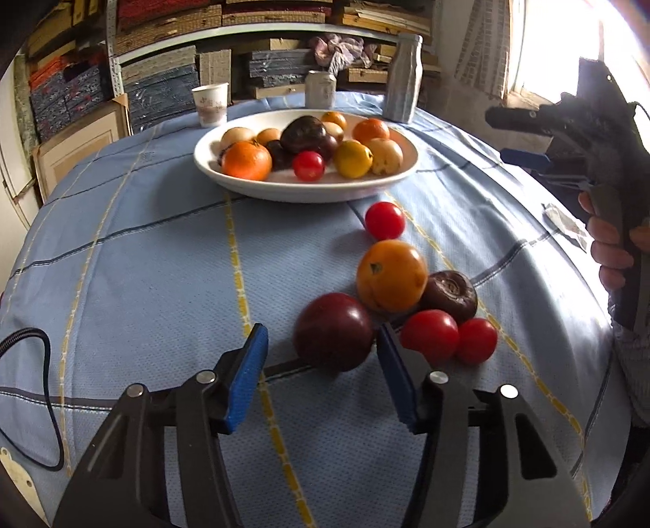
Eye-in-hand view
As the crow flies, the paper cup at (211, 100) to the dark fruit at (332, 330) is 18 inches.
